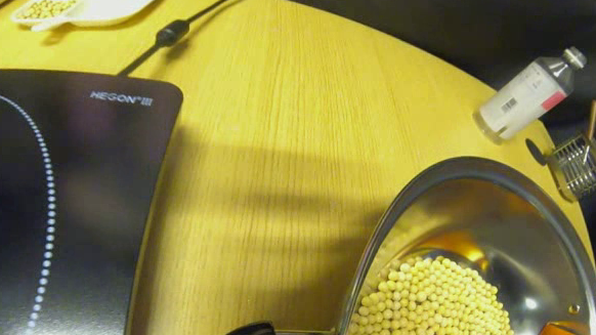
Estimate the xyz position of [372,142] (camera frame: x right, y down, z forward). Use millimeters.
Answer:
(60, -24, 259)

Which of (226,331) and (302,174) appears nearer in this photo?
(226,331)

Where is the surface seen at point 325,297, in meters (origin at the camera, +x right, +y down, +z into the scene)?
(0.017, 0.082, 0.169)

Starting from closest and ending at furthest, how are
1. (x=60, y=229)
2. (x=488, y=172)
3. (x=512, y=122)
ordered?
(x=60, y=229) → (x=488, y=172) → (x=512, y=122)

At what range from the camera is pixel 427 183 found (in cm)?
14.1

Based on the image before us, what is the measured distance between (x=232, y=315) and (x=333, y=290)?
0.200 feet

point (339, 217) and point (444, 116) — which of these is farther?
point (444, 116)

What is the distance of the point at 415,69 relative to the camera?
37.2 centimetres

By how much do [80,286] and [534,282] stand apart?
0.284 metres

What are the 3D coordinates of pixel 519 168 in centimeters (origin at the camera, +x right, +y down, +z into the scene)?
(29.0, -1.4, 35.8)

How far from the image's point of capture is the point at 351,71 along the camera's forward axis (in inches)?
12.20

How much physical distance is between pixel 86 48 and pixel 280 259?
0.783 ft

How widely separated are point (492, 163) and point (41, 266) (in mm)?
224

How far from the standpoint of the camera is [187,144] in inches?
7.63

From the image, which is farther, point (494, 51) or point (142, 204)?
point (494, 51)

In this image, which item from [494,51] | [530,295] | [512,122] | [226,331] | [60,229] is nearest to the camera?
[60,229]

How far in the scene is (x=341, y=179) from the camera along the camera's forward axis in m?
0.223

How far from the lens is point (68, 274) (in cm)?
8.8

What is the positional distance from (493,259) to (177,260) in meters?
0.215

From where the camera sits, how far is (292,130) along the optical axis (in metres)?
0.232

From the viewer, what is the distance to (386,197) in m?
0.231

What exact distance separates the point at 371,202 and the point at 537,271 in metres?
0.148

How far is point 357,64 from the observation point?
0.324 metres
